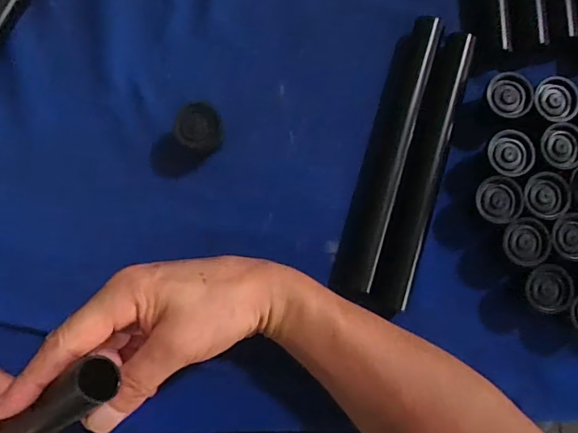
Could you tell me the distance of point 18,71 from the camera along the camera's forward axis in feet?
1.24

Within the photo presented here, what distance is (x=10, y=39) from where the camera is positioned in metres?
0.38

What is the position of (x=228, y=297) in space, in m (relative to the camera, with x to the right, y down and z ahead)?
(-0.036, 0.048, 0.278)

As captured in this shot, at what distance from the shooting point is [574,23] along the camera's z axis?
0.35 metres

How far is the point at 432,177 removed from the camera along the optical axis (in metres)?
0.35

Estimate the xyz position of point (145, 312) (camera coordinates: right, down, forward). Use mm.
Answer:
(-80, 54, 266)

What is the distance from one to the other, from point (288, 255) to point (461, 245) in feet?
0.45

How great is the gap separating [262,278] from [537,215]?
203 mm

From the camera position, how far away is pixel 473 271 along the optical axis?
0.35 metres

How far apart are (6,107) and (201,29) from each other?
0.539 feet

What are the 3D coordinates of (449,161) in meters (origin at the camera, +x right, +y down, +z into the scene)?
(0.128, -0.044, 0.358)

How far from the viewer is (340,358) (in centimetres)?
29.6

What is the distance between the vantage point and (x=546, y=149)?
1.068 ft

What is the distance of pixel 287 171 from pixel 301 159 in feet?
0.05

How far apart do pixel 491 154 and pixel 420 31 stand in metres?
0.11

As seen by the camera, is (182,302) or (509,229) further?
(509,229)

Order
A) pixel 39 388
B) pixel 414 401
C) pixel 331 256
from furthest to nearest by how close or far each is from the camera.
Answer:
pixel 331 256
pixel 414 401
pixel 39 388

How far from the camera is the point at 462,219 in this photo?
34.5 cm

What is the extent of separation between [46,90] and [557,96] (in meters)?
0.39

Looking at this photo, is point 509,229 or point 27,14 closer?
point 509,229

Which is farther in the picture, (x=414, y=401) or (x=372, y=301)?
(x=372, y=301)

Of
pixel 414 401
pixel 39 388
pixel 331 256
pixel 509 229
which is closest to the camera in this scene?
pixel 39 388

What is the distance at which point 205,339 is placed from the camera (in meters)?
0.27
